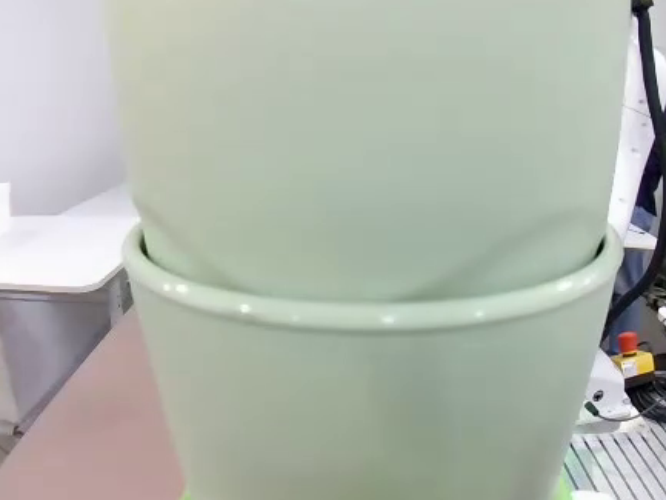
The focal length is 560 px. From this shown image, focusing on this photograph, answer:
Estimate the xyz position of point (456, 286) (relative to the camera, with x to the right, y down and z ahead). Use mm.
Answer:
(14, 4, 63)

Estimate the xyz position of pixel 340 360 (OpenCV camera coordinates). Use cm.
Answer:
(0.1, 1.3, 6.4)

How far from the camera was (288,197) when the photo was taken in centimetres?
6.1

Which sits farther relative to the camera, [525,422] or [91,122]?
[91,122]

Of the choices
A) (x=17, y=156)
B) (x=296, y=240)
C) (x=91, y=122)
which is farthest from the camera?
(x=91, y=122)

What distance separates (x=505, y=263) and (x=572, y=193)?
0.041 feet

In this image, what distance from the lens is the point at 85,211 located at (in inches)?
81.63

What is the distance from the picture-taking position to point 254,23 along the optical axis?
0.177 feet

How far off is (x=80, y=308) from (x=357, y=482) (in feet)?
9.08

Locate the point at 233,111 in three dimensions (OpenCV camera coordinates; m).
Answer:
(-0.011, -0.015, 0.059)

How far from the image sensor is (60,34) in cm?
220.3

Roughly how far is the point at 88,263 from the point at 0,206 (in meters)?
0.47

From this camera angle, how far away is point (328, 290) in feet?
0.21

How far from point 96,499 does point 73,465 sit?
6.6 cm

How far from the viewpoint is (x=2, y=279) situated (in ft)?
3.50

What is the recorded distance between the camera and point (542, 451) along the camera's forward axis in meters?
0.08

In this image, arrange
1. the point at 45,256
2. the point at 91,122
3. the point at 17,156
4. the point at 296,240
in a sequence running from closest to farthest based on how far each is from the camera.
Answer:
the point at 296,240, the point at 45,256, the point at 17,156, the point at 91,122

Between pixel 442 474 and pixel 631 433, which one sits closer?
pixel 442 474

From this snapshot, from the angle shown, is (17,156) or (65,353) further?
(65,353)

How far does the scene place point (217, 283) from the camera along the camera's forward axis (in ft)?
0.22

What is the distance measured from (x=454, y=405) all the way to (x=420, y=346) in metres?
0.01

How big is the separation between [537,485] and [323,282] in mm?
52

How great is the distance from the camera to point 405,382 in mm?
64
